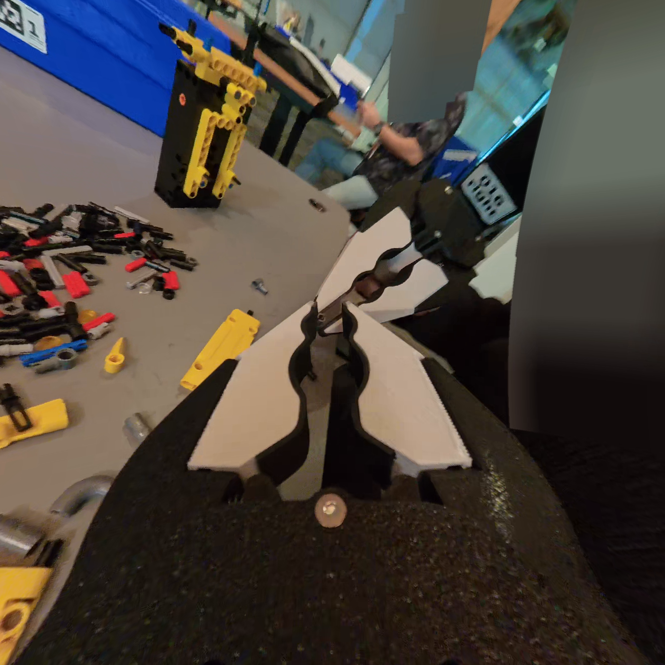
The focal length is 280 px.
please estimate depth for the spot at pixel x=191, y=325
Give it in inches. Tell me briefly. Seen from the camera, the spot at pixel x=191, y=325 lies at a depth of 7.5 in.
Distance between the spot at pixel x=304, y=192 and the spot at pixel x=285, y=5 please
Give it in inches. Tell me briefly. From the spot at pixel x=304, y=192 to the spot at pixel x=285, y=5 it is 88.6 in.
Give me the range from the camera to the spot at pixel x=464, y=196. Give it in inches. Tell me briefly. The estimated depth of the spot at pixel x=464, y=196 from the camera is 8.6 in.
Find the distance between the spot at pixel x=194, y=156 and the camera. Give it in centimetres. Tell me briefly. Relative to the camera, the spot at pixel x=194, y=156 sits at a depth of 23.2 cm.
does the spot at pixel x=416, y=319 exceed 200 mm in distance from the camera Yes.
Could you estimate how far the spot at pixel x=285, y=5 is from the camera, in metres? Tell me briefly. The distance between the lens and the spot at pixel x=285, y=5 is 1.765 m.
